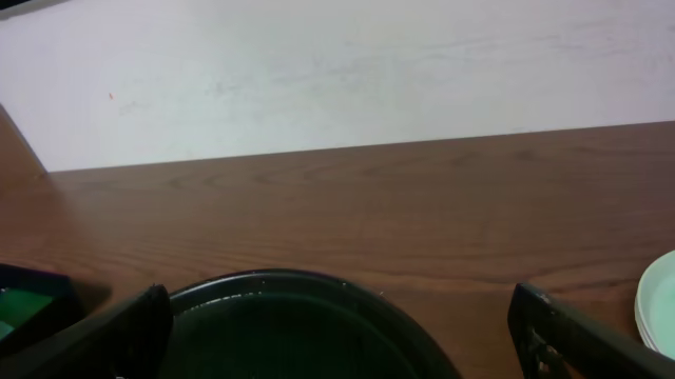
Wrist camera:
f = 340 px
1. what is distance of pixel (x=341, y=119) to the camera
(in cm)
61.4
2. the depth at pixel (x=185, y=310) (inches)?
13.4
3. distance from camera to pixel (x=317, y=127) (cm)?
63.4
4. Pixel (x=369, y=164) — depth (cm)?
55.8
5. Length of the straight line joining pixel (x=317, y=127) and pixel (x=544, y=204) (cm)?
39.0
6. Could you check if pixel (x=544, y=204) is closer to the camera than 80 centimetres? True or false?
true
